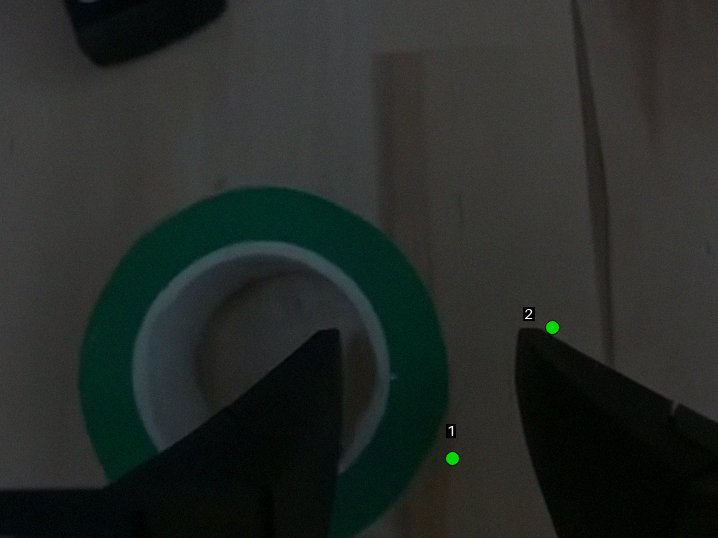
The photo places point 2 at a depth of 12.1cm.
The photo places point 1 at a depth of 12.0cm.
